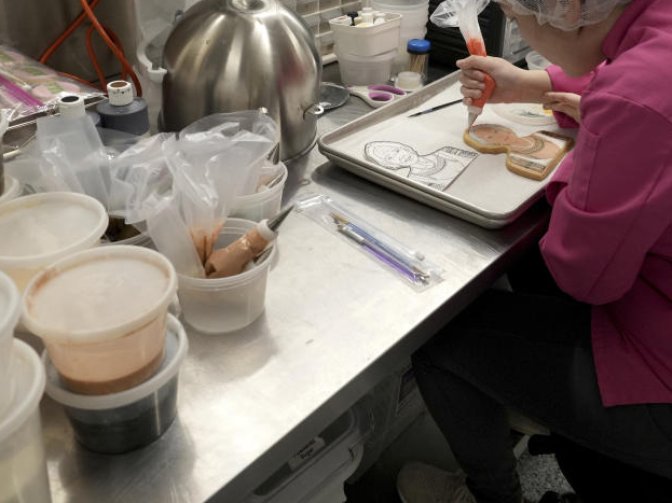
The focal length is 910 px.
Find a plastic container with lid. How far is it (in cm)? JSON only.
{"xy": [103, 316], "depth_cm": 76.3}
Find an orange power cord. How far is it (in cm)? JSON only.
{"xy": [93, 24], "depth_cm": 131.7}
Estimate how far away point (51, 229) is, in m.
0.865
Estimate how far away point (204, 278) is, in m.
0.897
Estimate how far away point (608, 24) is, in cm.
104.6
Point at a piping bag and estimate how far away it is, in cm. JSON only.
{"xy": [469, 33], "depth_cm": 127.3}
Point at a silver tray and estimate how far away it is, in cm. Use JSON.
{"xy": [406, 183], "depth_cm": 113.4}
